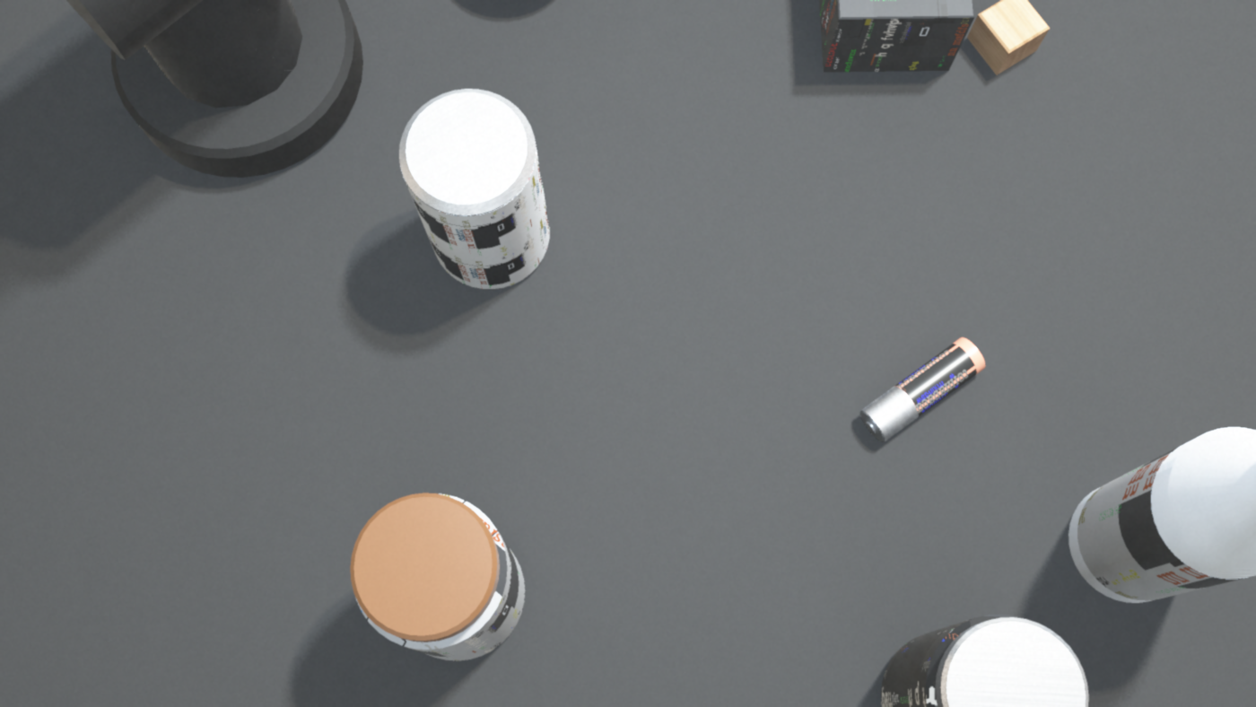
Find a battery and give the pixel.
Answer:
(922, 389)

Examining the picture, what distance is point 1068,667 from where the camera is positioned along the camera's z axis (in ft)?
1.885

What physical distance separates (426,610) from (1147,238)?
457 mm

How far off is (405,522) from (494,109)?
20.5 centimetres

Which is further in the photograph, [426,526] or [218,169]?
[218,169]

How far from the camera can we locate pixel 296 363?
75.2 centimetres

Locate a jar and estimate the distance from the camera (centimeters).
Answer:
(437, 577), 59.0 centimeters

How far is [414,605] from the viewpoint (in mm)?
587

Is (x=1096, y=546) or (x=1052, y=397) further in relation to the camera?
(x=1052, y=397)

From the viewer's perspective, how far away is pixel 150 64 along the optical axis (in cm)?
76.2

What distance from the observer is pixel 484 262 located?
714 mm

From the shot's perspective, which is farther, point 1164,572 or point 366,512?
point 366,512

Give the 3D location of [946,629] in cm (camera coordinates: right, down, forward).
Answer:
(14.6, 12.6, 62.3)

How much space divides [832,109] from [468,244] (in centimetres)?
24.0

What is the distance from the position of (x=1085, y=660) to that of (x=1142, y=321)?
19.0 cm

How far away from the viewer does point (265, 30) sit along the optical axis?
711 mm

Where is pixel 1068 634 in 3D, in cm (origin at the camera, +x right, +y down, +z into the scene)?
(23.0, 14.7, 71.2)

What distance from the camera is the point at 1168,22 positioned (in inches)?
31.70

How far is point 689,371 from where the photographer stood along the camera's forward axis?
750 mm
